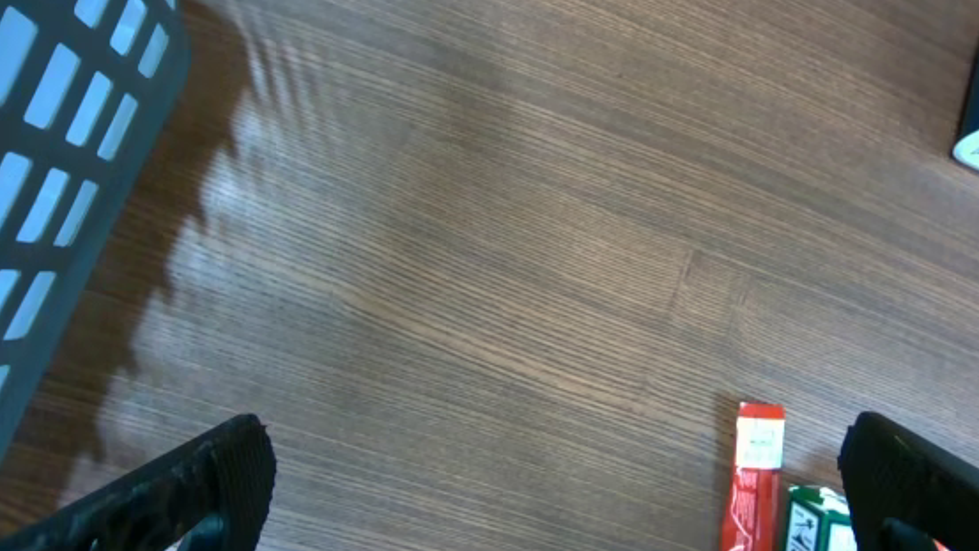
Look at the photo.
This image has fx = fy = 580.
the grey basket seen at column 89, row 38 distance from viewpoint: 190 mm
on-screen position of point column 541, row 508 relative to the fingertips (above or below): below
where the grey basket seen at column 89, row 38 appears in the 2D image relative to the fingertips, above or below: above
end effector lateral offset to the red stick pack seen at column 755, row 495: right 102 mm
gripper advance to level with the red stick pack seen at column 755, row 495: 140 mm
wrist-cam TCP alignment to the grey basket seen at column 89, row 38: left 157 mm; up 50 mm
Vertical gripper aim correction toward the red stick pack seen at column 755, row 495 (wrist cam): down
